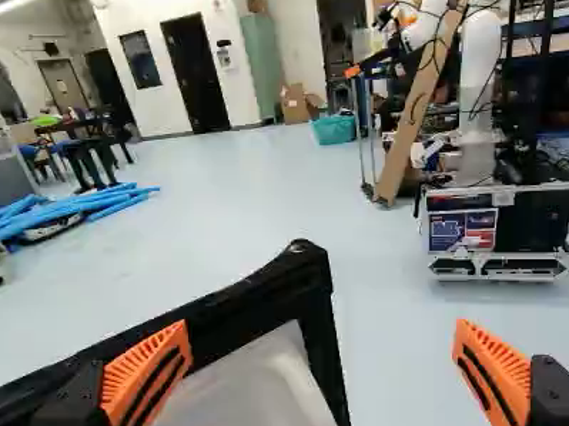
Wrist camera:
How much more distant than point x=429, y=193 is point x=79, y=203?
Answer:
Roughly 2.05 m.
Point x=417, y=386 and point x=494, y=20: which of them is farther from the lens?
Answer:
Point x=494, y=20.
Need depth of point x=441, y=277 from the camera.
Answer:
Roughly 1.37 m.
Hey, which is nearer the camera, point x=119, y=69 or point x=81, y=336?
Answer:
Point x=81, y=336.
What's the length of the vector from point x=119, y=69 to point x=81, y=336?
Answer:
Roughly 7.09 m.
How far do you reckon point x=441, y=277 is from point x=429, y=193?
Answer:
Roughly 0.38 m.
